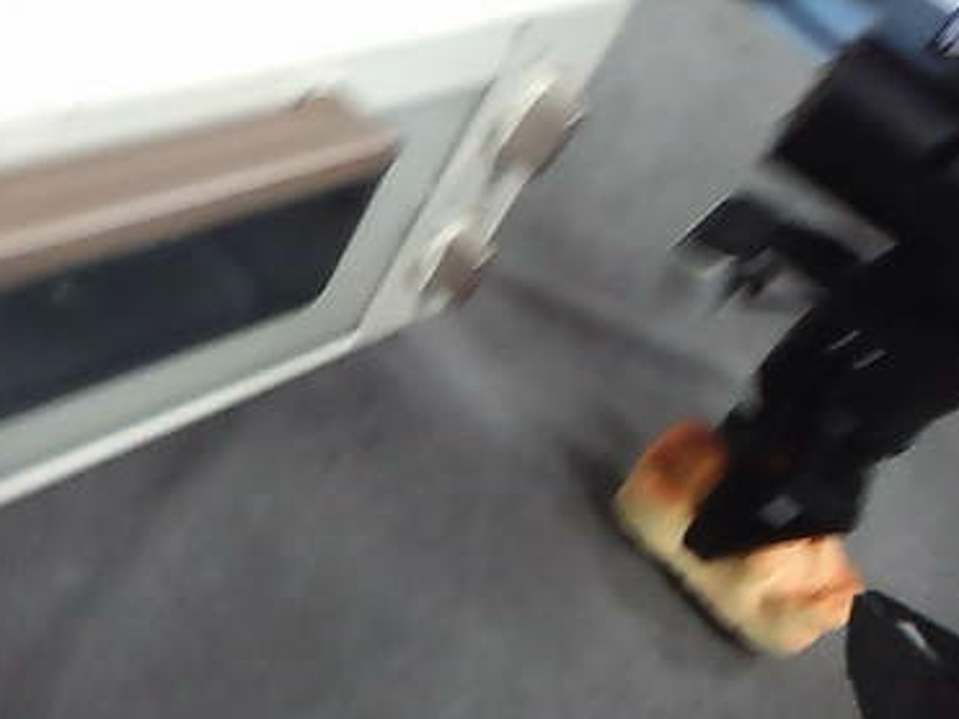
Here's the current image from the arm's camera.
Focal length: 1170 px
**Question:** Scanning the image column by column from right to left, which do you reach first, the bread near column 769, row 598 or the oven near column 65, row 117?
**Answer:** The bread

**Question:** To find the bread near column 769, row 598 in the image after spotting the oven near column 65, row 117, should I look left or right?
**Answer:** Right

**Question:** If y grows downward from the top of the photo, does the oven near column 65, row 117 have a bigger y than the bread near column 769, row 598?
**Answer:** No

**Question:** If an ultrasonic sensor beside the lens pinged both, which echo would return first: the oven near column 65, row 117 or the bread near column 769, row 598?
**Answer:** The oven

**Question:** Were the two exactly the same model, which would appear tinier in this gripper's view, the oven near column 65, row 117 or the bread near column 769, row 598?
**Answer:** The bread

